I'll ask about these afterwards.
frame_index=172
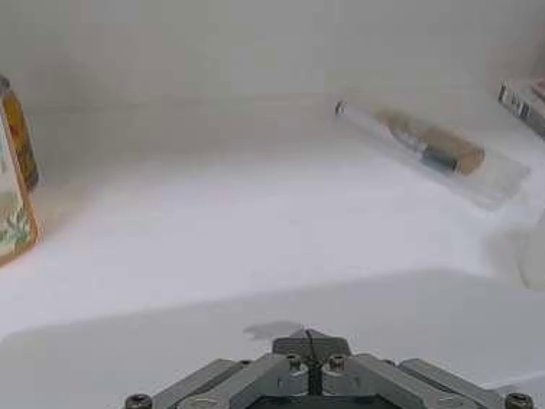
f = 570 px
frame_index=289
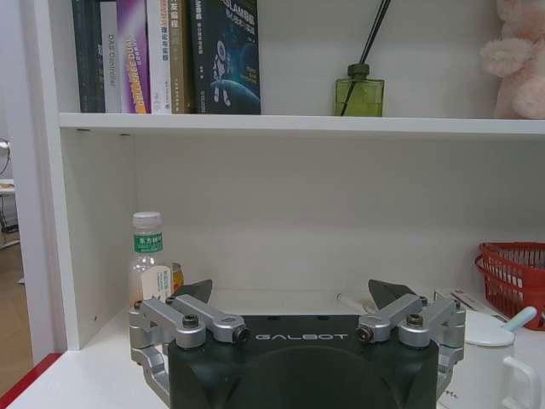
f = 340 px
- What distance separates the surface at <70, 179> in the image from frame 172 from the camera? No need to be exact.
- 49 cm.
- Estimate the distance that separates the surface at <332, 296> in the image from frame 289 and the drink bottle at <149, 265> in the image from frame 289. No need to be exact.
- 37 cm.
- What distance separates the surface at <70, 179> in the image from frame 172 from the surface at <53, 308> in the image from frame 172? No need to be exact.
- 15 cm.
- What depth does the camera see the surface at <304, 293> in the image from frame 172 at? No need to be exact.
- 40 cm.
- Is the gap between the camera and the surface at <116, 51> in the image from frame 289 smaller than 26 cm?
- No.
